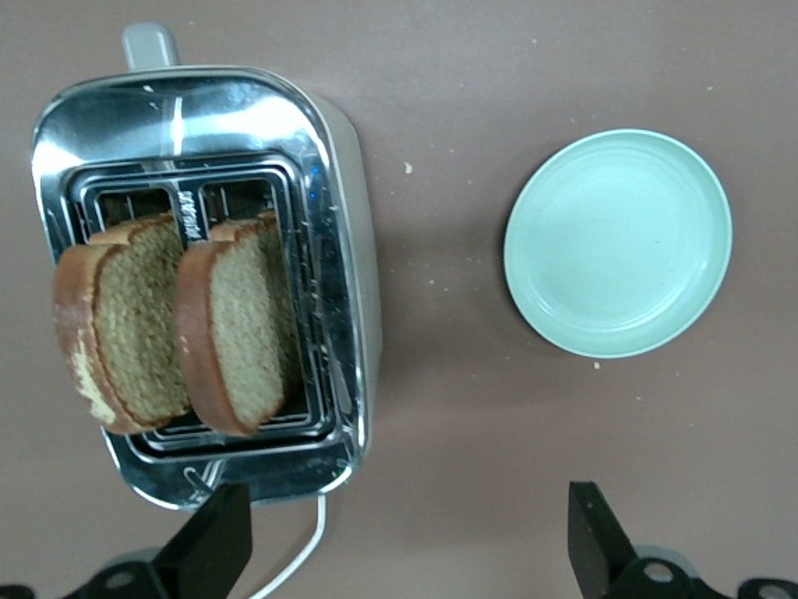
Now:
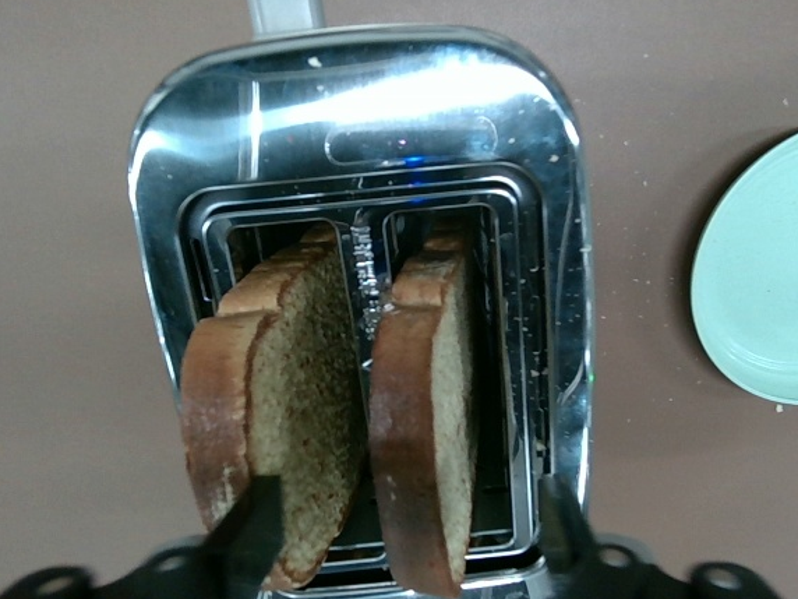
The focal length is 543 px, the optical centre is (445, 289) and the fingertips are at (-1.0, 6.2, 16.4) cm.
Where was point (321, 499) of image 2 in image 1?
[166, 381]
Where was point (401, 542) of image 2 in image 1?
[193, 382]
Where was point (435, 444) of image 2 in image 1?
[214, 320]
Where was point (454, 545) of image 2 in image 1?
[242, 397]
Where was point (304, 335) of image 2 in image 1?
[153, 267]
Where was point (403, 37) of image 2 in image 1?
[203, 74]
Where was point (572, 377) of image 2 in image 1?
[335, 296]
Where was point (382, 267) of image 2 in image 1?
[201, 219]
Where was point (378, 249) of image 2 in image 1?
[198, 207]
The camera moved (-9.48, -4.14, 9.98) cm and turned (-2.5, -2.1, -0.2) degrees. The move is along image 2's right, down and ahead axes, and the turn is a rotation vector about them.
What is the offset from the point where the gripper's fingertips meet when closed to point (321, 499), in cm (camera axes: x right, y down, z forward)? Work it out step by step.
Match in image 1: (166, 381)
Lens distortion: small
Without the rotation = (166, 381) rotated by (2.5, 2.1, 0.2) degrees = (192, 354)
Parallax in y = 354 - 499 = -145 px
Pixels from centre = 354 - 289 = 65 px
Depth = (focal length * move down - pixels from centre * move ahead) / parallax = (543 * (-4.14) - 65 * 9.98) / (-145) = (-2248.02 - 648.7) / (-145) = -2896.72 / (-145) = 20.0 cm
Right of the camera = (x - centre x) * depth / focal length = (321 - 445) * 20.0 / 543 = -4.6 cm
Down from the camera = (y - centre y) * depth / focal length = (499 - 289) * 20.0 / 543 = 7.7 cm
Offset = (right, down, depth) - fingertips = (-4.6, 7.7, 20.0) - (-1.0, 6.2, 16.4) = (-3.6, 1.5, 3.6) cm
Between the fingers? no
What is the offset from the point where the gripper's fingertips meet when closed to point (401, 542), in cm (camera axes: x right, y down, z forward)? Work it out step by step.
Match in image 1: (193, 382)
Lens distortion: small
Without the rotation = (193, 382) rotated by (2.5, 2.1, 0.2) degrees = (218, 356)
Parallax in y = 356 - 542 = -186 px
Pixels from centre = 356 - 289 = 67 px
Depth = (focal length * move down - pixels from centre * move ahead) / parallax = (543 * (-4.14) - 67 * 9.98) / (-186) = (-2248.02 - 668.66) / (-186) = -2916.68 / (-186) = 15.7 cm
Right of the camera = (x - centre x) * depth / focal length = (401 - 445) * 15.7 / 543 = -1.3 cm
Down from the camera = (y - centre y) * depth / focal length = (542 - 289) * 15.7 / 543 = 7.3 cm
Offset = (right, down, depth) - fingertips = (-1.3, 7.3, 15.7) - (-1.0, 6.2, 16.4) = (-0.3, 1.1, -0.7) cm
Between the fingers? maybe
